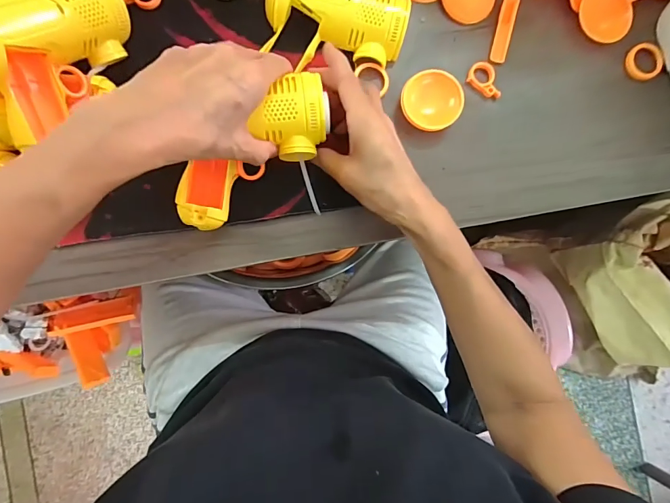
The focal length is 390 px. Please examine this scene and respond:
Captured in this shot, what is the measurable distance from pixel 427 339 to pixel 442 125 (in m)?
0.272

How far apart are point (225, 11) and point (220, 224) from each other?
207 millimetres

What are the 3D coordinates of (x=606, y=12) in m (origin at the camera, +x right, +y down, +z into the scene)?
(0.260, -0.228, 0.385)

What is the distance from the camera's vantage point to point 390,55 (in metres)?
0.375

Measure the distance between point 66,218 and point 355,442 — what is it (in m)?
0.214

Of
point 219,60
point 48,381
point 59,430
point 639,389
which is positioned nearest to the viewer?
point 219,60

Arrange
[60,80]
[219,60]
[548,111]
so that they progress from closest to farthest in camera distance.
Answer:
[219,60] < [60,80] < [548,111]

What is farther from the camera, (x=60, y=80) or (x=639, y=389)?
(x=639, y=389)

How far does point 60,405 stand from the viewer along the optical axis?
96.3 centimetres

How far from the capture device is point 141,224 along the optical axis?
0.354 m

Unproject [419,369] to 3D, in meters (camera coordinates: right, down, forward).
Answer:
(0.098, 0.137, 0.444)

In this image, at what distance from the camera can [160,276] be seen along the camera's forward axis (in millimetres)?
352

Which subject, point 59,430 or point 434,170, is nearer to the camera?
point 434,170

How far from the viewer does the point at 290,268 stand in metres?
0.569

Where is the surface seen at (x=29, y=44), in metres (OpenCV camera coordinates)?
(-0.217, -0.146, 0.278)

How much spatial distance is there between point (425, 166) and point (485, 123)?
73mm

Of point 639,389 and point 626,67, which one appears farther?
point 639,389

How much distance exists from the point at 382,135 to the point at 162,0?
0.827ft

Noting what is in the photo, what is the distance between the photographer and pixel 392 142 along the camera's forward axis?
12.22 inches

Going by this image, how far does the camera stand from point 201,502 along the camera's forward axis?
19.5 cm

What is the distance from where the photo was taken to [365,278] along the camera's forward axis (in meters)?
0.566

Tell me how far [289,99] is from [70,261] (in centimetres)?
23.7

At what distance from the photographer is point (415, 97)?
1.196 feet
